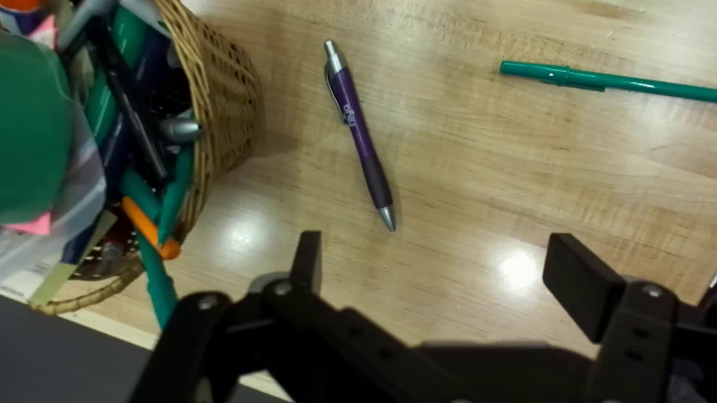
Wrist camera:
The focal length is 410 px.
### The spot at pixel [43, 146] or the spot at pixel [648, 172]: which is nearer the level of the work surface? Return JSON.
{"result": "spot at pixel [648, 172]"}

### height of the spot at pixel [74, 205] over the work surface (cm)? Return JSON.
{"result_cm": 15}

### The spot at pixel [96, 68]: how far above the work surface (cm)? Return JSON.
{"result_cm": 12}

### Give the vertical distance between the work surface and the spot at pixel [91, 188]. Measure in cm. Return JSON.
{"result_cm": 15}

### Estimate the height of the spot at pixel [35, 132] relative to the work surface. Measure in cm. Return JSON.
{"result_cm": 16}

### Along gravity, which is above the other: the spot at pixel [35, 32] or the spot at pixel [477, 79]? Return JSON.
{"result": "spot at pixel [35, 32]"}

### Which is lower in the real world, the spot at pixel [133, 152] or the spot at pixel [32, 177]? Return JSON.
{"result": "spot at pixel [133, 152]"}

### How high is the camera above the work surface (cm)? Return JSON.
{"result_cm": 29}

